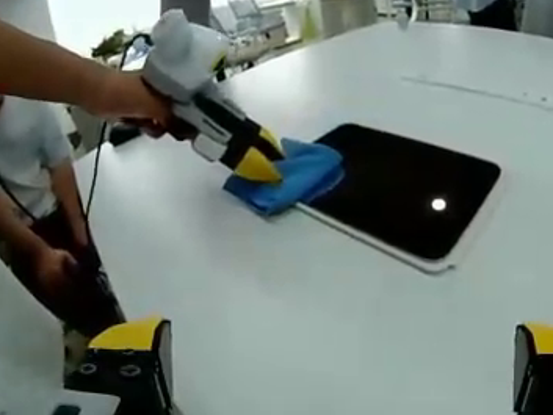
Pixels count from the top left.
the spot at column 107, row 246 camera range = 359 mm
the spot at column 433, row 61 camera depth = 601 mm
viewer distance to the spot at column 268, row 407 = 183 mm
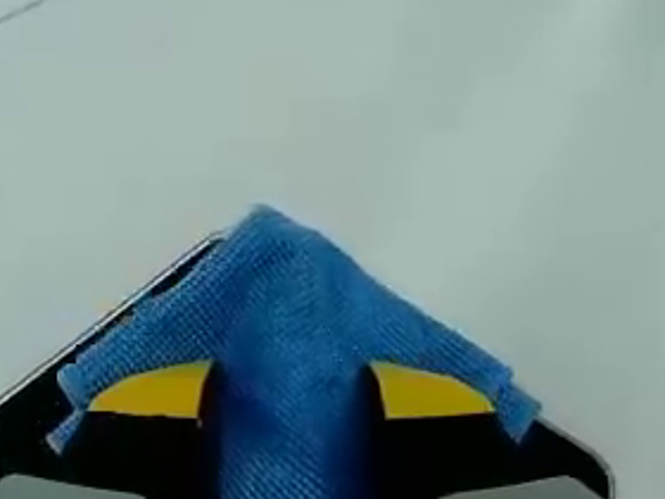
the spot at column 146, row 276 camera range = 161 mm
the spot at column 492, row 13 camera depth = 304 mm
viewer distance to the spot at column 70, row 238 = 163 mm
